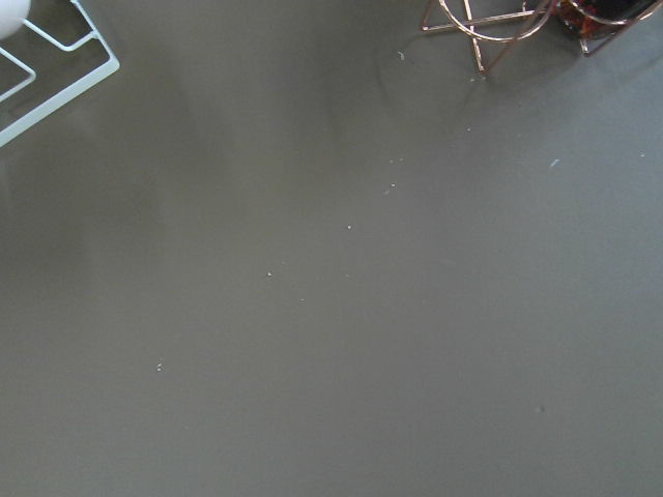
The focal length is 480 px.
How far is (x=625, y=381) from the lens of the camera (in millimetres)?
385

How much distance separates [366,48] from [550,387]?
12.24 inches

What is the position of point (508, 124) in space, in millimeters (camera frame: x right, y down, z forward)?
(144, -103, 393)

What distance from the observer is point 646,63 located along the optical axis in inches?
15.73

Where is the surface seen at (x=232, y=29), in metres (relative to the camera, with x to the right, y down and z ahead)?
(-0.080, -0.179, 0.389)

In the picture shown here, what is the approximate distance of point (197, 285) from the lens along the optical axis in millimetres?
379

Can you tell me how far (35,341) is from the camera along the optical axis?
14.69 inches

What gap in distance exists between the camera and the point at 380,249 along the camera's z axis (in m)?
0.385

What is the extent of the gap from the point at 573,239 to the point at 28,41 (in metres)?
0.463

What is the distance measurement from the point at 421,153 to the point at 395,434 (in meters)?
0.224

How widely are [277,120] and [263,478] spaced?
0.926ft

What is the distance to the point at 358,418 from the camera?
378 mm

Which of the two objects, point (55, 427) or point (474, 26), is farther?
point (474, 26)

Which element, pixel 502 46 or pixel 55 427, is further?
pixel 502 46

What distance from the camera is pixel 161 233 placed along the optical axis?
380 millimetres

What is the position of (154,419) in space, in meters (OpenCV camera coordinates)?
(-0.137, 0.131, 0.373)

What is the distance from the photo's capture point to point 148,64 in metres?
0.385

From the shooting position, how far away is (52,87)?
1.244ft

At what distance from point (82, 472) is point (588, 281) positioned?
1.399ft

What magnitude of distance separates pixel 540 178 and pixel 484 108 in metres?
0.073
